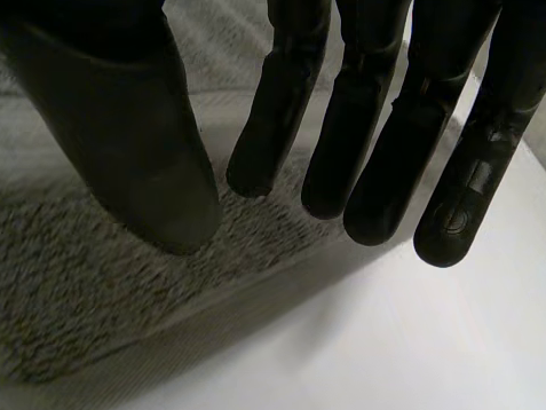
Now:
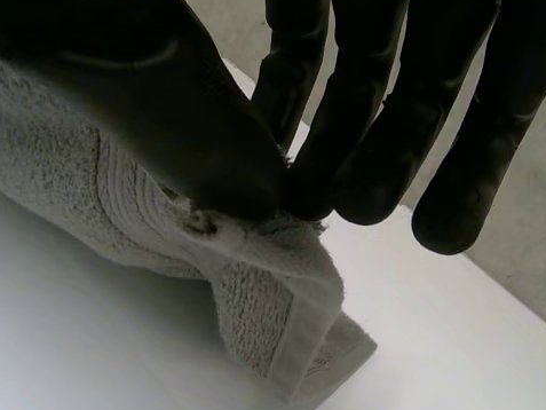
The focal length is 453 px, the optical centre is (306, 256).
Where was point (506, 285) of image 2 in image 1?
out of view
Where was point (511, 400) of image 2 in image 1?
out of view
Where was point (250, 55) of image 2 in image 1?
out of view
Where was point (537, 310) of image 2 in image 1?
out of view
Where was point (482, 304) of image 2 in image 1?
out of view
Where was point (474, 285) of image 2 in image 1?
out of view
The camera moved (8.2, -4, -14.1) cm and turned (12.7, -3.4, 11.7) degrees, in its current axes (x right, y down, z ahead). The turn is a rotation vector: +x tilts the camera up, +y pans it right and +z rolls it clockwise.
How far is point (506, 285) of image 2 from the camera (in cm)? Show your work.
Same point in image 1: out of view, so can't triangulate
Depth ~ 69.7 cm
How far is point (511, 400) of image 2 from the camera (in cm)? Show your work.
Same point in image 1: out of view, so can't triangulate
Depth ~ 48.1 cm
